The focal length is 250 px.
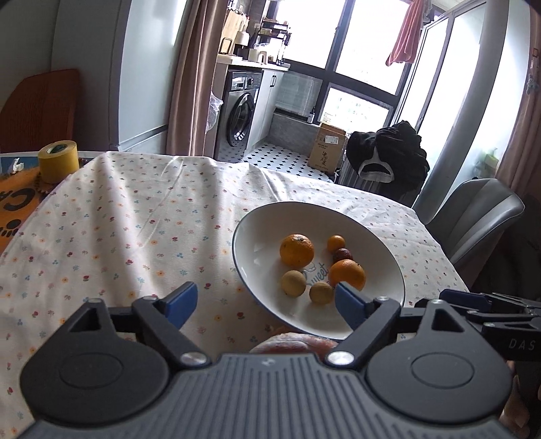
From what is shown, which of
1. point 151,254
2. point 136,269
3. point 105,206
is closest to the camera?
point 136,269

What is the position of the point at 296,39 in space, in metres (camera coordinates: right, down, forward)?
(0.332, -2.082, 2.239)

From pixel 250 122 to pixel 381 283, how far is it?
2026 mm

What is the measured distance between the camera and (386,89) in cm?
221.6

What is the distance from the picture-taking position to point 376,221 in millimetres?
447

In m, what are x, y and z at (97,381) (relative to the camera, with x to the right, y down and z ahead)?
(-0.042, 0.039, 0.043)

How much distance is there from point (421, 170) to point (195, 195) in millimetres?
1136

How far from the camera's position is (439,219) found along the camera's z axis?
1102 mm

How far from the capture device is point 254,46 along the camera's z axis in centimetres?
225.3

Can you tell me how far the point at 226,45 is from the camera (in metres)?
1.346

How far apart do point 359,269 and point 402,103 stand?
2631 millimetres

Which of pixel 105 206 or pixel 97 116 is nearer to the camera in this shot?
pixel 105 206

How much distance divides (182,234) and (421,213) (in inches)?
52.87

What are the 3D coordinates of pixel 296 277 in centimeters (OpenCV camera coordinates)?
(3.0, 5.4, 25.3)

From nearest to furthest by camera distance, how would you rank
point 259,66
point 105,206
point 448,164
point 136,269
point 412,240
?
point 136,269
point 105,206
point 412,240
point 448,164
point 259,66

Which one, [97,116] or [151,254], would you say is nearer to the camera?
[151,254]

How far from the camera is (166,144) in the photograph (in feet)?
3.658

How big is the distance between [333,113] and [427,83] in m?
1.248

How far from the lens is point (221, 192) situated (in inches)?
14.84

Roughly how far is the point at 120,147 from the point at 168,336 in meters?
0.981

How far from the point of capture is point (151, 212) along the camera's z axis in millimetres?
321

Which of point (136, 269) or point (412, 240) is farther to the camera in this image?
point (412, 240)

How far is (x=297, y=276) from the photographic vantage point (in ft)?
0.831
